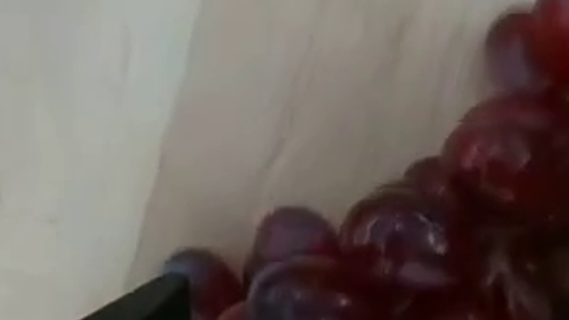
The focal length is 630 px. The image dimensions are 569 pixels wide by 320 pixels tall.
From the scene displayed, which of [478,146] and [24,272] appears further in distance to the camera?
[24,272]

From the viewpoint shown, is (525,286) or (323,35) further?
(323,35)

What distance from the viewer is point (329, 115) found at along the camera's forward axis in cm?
14.3

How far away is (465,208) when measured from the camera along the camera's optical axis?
4.09 inches

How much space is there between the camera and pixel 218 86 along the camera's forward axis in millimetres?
145

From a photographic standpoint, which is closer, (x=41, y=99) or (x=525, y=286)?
(x=525, y=286)

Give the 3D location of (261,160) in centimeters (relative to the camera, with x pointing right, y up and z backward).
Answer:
(-0.5, 0.0, -14.5)

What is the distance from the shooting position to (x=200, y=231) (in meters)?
0.146

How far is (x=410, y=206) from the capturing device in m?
0.102

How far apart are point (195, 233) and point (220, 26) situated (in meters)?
0.048

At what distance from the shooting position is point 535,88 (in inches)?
4.57

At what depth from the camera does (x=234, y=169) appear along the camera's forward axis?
5.72 inches

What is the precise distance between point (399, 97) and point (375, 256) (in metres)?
0.051

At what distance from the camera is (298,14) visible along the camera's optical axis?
14.3 cm

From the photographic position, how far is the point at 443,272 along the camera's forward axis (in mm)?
99

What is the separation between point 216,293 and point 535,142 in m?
0.070

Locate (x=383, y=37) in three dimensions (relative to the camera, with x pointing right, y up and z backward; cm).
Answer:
(2.3, 2.7, -14.2)

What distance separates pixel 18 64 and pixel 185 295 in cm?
7.8

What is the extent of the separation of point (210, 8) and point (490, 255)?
0.084m

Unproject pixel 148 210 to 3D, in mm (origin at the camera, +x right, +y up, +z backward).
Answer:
(-31, -12, -147)

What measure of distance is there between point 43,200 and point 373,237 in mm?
85
